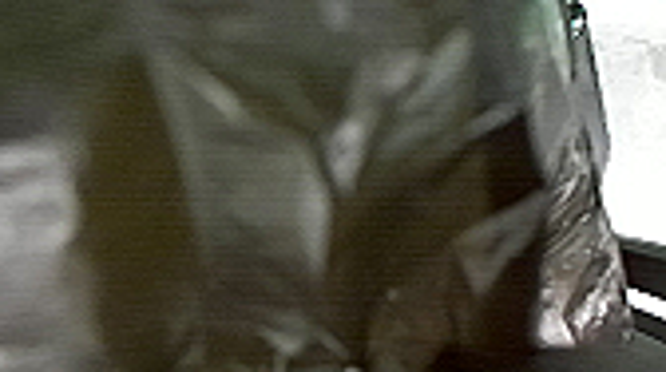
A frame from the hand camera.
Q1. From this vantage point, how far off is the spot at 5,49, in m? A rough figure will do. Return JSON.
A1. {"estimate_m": 0.09}

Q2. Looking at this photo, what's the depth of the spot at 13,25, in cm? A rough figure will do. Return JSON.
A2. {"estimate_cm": 9}

